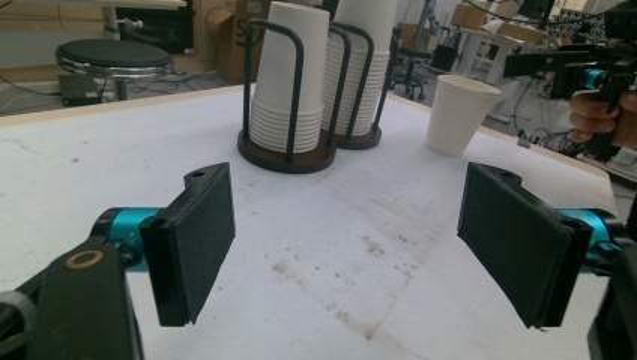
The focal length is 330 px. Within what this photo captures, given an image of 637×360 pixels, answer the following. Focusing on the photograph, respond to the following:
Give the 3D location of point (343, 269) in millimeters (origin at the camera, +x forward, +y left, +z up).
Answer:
(224, -17, -61)

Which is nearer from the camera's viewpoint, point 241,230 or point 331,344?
point 331,344

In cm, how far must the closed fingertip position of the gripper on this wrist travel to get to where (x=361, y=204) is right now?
18.6

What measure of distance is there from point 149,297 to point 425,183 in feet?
0.919

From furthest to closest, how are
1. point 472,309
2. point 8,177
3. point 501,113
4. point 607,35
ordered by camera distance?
1. point 501,113
2. point 607,35
3. point 8,177
4. point 472,309

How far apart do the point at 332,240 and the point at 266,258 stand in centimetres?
5.4

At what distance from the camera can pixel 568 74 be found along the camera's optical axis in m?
0.286

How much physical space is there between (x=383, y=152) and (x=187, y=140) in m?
0.229

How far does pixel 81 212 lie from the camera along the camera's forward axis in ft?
0.740

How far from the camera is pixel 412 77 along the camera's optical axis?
353.0 centimetres

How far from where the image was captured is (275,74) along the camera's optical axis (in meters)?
0.296

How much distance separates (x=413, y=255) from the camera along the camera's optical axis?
249mm

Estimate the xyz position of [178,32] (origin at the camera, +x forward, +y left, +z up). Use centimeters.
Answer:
(256.5, 111.3, 117.2)

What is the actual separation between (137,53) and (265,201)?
3.346ft

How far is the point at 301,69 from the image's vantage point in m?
0.270

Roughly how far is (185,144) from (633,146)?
0.475m

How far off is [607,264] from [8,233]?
28.5 centimetres

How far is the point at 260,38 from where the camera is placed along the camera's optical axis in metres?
2.577

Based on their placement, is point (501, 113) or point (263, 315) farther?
point (501, 113)

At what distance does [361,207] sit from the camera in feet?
0.959

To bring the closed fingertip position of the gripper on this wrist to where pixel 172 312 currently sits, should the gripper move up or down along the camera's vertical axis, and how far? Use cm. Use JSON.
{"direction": "down", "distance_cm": 2.3}

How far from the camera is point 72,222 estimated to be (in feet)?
0.709

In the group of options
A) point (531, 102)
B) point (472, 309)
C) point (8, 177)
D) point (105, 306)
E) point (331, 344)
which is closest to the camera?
point (105, 306)

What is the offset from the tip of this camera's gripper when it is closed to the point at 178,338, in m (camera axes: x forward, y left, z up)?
(0.049, 0.080, -0.072)

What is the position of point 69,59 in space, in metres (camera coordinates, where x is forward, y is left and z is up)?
(0.910, 0.700, 0.341)

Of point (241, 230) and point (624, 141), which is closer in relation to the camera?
point (241, 230)

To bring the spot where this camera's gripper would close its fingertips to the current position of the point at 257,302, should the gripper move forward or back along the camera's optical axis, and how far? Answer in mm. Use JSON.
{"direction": "forward", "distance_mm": 76}
